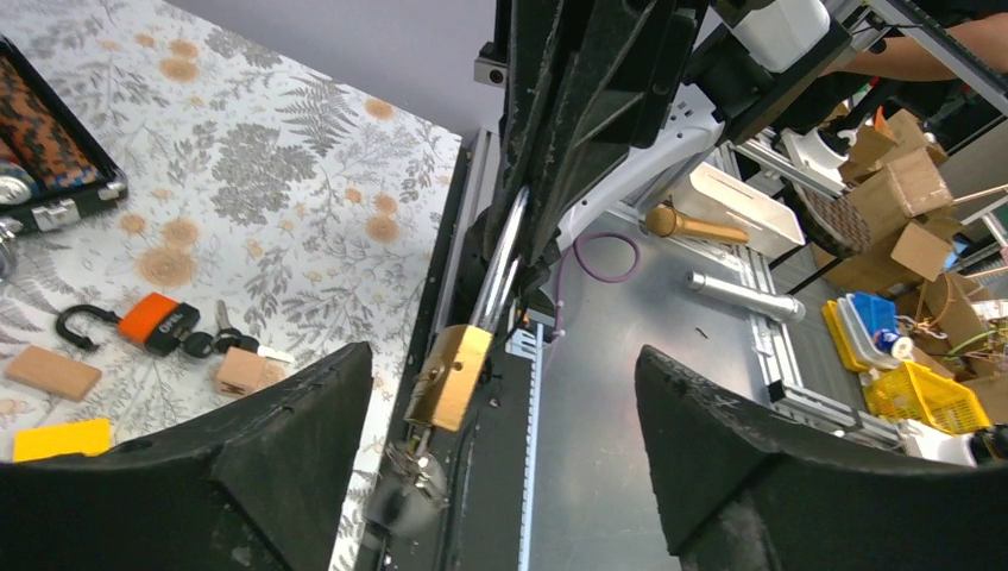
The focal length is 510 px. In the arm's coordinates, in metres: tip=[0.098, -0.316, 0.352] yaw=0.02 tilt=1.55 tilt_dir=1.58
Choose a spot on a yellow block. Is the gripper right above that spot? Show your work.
Yellow block: at (79, 437)
Spot straight below the gripper: (317, 562)
Gap right in the picture ≈ -0.182 m
Gap up in the picture ≈ 0.063 m
Picture right, in the arm's axes = (cos(yaw), sin(yaw)) = (cos(0.02), sin(0.02)) = (1.000, 0.020)
Picture up, in the arm's axes = (-sin(yaw), cos(yaw)) = (-0.020, 1.000)
Move = gap right × picture right + gap up × picture up = -0.182 × (1.000, 0.020) + 0.063 × (-0.020, 1.000) = (-0.183, 0.059) m
Target = tip + move = (0.098, -0.316) + (-0.183, 0.059) = (-0.085, -0.257) m
Distance to move = √((-0.183)² + 0.059²) = 0.192 m
Lined up (within 0.02 m)? 0.192 ≥ 0.02, so no
